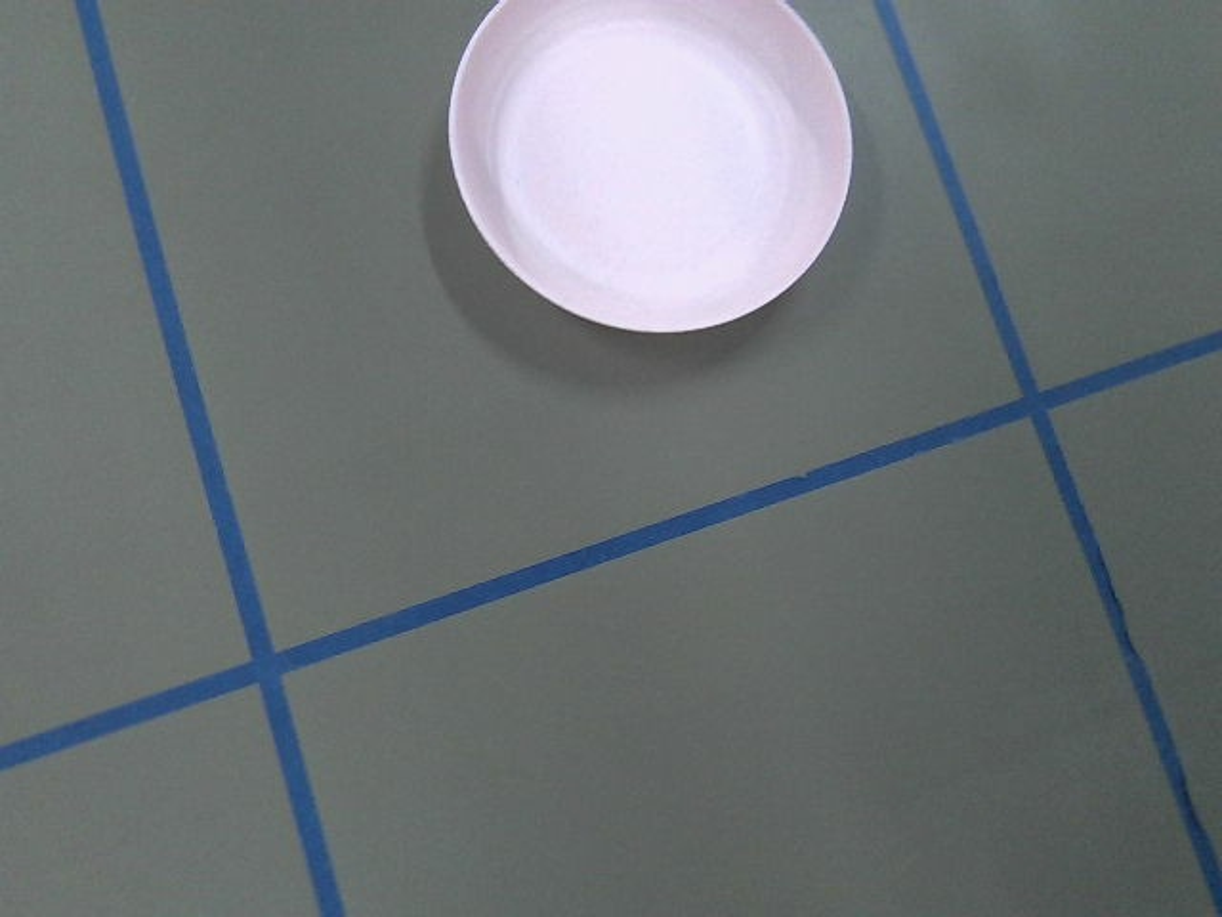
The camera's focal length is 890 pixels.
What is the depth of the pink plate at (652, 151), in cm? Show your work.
Physical size ≈ 19.7 cm
Opposite edges: (455, 166), (850, 166)
Size in pixels = 850 - 455 = 395 px
Depth = focal length · physical size / size in pixels = 890 · 19.7 / 395 = 44.4 cm
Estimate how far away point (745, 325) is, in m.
0.456
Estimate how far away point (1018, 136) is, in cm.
49.2
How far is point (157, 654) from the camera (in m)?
0.399
